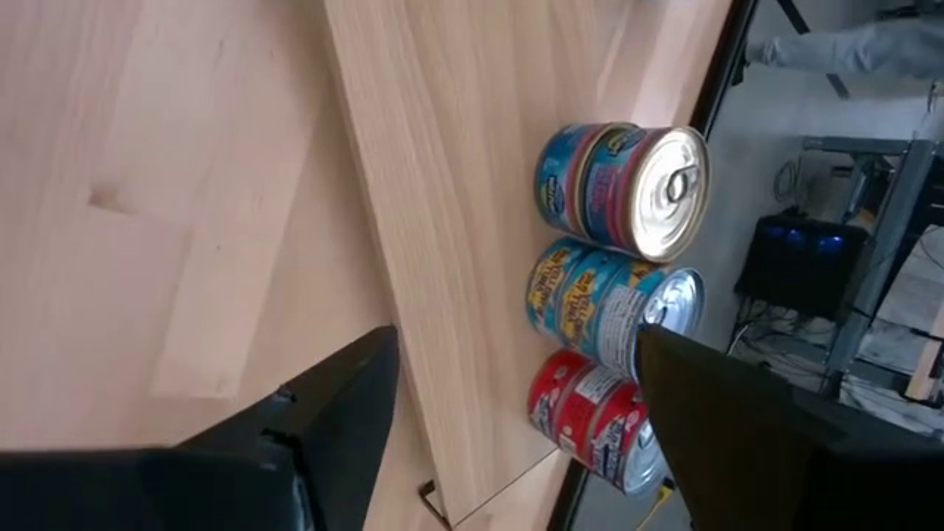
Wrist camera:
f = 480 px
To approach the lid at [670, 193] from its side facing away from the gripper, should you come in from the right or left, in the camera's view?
right
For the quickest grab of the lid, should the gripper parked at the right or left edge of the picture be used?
right
